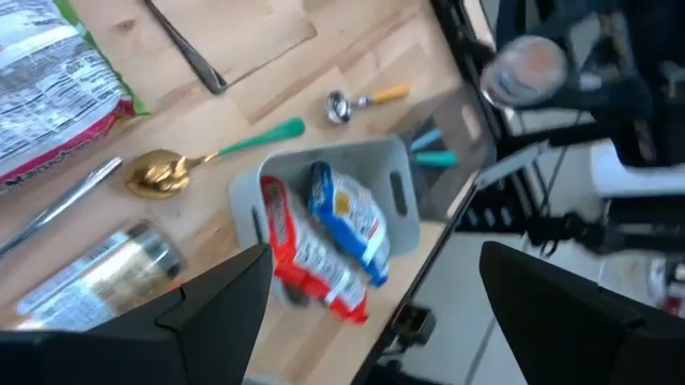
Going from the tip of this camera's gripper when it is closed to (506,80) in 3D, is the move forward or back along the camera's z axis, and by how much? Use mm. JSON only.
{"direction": "forward", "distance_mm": 118}

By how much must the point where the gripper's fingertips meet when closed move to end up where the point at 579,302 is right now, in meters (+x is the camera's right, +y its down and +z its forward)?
(0.036, 0.002, -0.042)

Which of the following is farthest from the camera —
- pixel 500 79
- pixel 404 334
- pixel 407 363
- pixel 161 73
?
pixel 407 363

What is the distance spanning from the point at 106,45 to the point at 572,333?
35.6cm

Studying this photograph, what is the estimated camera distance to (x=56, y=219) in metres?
0.254

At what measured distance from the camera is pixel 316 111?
421 millimetres

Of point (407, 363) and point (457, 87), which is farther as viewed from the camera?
point (407, 363)

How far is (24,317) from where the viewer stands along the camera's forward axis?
0.207 m

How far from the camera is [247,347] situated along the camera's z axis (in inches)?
3.49

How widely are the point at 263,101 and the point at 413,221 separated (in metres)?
0.218

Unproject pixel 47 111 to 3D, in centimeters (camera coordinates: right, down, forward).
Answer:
(-20.1, -5.7, 23.1)

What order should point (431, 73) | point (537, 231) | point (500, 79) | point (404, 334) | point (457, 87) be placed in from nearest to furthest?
point (500, 79) → point (404, 334) → point (431, 73) → point (457, 87) → point (537, 231)

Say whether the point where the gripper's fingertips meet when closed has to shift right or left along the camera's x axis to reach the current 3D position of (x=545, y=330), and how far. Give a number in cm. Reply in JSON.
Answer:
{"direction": "right", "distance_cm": 3.5}

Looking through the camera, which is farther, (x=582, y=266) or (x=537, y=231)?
(x=582, y=266)

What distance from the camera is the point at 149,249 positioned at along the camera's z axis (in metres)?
0.246

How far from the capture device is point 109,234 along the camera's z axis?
0.905 feet

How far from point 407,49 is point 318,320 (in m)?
0.423

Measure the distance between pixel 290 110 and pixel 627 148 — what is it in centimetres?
31.5

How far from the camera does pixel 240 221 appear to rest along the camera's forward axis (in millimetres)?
327

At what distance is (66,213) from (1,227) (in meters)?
0.036

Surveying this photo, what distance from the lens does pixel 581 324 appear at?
0.219ft

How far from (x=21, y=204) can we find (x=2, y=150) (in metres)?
0.053

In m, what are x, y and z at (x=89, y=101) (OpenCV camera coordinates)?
(-0.181, -0.067, 0.243)

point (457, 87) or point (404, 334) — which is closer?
point (404, 334)

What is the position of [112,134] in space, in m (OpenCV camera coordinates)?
(-0.190, -0.050, 0.281)

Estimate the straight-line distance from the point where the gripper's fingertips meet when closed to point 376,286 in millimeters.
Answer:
238

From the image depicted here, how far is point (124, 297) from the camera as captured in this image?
23.3 cm
